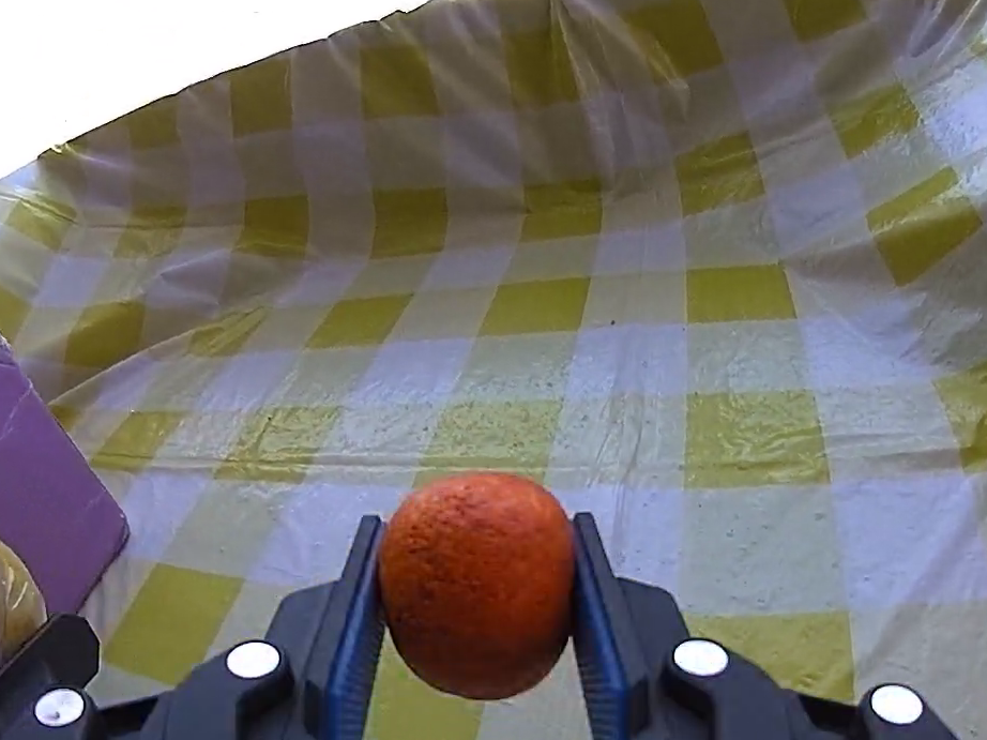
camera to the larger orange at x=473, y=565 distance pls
9.6 centimetres
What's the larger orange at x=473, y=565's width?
3.0 centimetres
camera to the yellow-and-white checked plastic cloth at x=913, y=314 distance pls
26.3 centimetres
